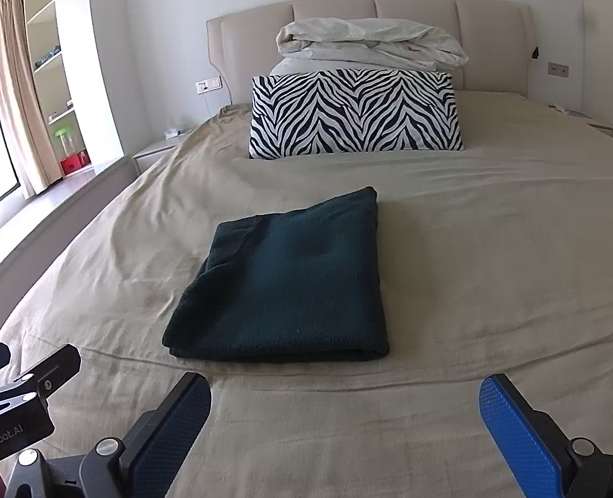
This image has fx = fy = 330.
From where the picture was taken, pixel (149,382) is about 13 in away.
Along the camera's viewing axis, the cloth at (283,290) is 14 in out.
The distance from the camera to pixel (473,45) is 58 in.
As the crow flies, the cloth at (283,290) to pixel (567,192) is 23 in.
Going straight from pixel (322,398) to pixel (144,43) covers 97 in.
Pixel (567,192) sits 20 in from the camera.
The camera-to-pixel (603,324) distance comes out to 10 in.
